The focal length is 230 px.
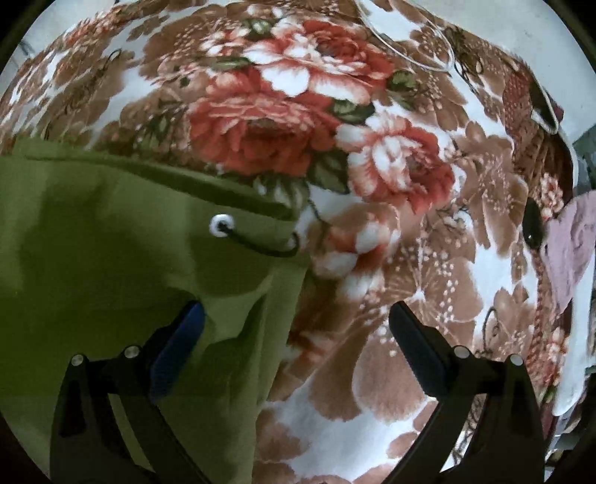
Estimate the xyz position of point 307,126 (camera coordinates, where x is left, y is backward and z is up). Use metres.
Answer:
(-0.010, -0.185, 0.102)

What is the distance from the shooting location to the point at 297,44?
20.8 cm

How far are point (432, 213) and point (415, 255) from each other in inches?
1.91

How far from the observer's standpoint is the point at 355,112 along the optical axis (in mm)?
200

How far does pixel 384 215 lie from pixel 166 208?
5.91 inches

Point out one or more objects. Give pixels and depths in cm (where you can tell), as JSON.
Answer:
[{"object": "white eyelet", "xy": [222, 225], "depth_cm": 13.3}, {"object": "blanket", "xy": [373, 149], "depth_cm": 19.0}, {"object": "lilac cloth", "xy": [574, 246]}]

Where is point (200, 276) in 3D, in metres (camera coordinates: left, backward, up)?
(0.056, -0.124, -0.020)

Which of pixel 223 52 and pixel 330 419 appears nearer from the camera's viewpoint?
pixel 330 419

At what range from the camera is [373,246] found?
15.3 cm

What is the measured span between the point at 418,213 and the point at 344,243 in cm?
7.5

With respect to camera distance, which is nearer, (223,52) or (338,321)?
(338,321)

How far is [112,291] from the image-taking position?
10.8cm

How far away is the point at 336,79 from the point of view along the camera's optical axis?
0.205 meters

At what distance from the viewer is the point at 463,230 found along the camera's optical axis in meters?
0.189

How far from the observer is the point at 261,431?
0.384ft

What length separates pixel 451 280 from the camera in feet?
0.564

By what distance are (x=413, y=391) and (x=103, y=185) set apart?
0.964 ft
